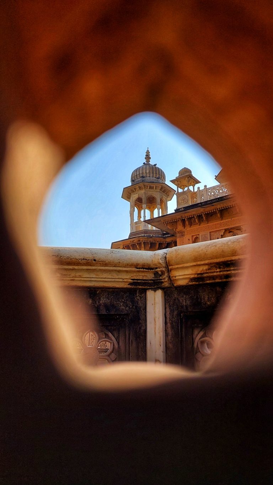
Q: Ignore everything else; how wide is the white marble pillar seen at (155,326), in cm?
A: Approximately 12.3 centimetres
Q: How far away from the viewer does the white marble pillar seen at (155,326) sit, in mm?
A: Approximately 2405 millimetres
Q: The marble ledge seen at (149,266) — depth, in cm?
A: Approximately 233.4 centimetres
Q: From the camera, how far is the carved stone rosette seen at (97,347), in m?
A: Approximately 2.263 metres
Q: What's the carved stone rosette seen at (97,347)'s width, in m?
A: Approximately 0.281 metres
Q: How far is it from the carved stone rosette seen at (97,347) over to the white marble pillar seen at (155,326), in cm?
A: Approximately 43.5 centimetres
